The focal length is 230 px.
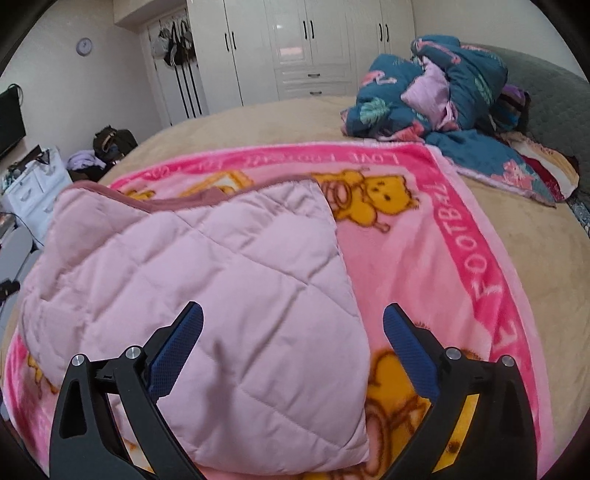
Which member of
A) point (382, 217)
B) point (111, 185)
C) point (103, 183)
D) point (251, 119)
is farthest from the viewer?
point (251, 119)

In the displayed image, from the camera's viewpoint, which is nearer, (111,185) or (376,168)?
(376,168)

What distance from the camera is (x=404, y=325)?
0.087 m

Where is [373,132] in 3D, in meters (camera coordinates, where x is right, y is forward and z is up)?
(0.247, 0.606, 0.338)

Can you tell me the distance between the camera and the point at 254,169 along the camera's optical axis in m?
0.500

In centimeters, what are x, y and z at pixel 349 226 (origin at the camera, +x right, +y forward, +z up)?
(8.5, 33.3, 2.5)

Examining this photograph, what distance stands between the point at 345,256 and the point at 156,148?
3.548 ft

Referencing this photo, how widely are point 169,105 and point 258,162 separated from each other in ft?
10.233

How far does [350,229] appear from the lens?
0.327 meters

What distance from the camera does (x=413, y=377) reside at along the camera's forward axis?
6.8 centimetres

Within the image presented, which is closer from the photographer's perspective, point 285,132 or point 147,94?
point 285,132

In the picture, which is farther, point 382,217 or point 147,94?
point 147,94

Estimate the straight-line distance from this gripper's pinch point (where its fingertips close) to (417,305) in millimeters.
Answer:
168

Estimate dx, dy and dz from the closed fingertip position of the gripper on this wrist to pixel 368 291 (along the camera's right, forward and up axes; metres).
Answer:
(0.085, 0.117, -0.020)

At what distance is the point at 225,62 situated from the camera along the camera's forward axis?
5.657 feet

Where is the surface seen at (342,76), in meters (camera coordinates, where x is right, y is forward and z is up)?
(0.519, 1.882, 1.745)

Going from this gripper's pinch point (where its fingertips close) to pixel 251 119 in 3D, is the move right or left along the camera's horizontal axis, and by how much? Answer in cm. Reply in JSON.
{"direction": "left", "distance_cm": 20.1}

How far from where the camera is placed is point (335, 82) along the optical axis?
1928 millimetres

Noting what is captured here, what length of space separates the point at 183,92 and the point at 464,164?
3323 mm

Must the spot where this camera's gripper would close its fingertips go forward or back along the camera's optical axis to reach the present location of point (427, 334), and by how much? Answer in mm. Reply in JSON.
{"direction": "back", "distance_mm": 53}

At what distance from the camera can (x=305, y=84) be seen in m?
1.959

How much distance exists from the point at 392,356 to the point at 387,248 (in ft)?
0.477

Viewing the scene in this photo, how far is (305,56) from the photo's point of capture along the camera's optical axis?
1730 mm

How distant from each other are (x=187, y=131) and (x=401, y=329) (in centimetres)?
132.2

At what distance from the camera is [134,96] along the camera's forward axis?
1879mm

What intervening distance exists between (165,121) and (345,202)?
345.6 centimetres

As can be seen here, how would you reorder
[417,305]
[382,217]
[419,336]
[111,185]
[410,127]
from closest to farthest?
[419,336]
[417,305]
[382,217]
[410,127]
[111,185]
